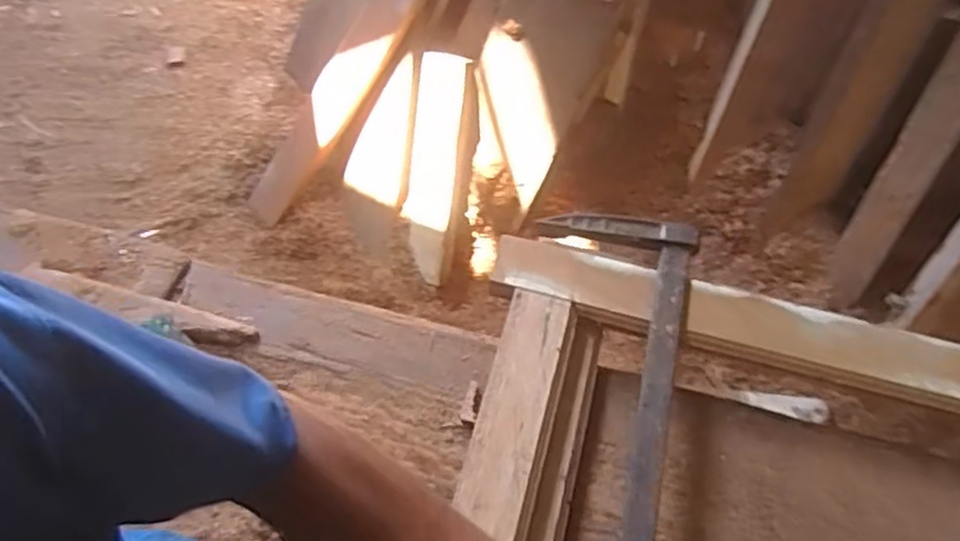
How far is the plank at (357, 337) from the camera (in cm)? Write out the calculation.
Endpoints: (181, 293), (488, 371)
Real size ~ 35.5 cm
Size in the image = sqrt((488 - 181)**2 + (371 - 293)**2) = 317 px
Focal length ~ 740 px
Distance from the camera = focal length * real size / size in the image = 740 * 35.5 / 317 = 82.9 cm
